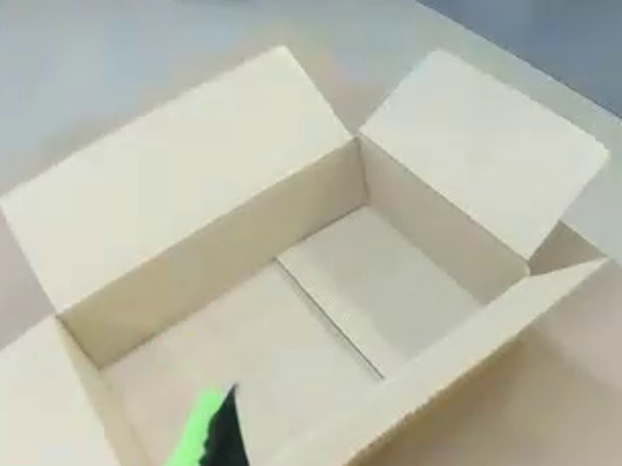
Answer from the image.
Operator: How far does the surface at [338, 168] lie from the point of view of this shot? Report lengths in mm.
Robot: about 754 millimetres
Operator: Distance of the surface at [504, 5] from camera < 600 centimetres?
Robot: yes
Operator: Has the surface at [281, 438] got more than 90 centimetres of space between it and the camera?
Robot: no
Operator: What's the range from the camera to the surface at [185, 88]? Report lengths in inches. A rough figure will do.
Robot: about 42 inches
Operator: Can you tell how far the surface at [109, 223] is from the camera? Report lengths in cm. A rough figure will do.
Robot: about 69 centimetres
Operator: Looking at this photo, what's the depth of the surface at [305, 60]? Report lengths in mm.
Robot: about 1046 millimetres
